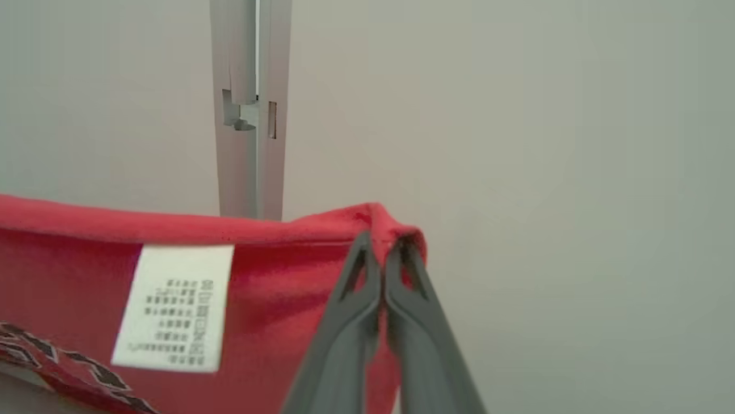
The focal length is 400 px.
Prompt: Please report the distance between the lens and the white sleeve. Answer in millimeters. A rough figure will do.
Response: No white sleeve visible

Prompt: Checking: how far is the metal post from my camera right now, in millimeters? A rough figure will do.
Response: 365mm

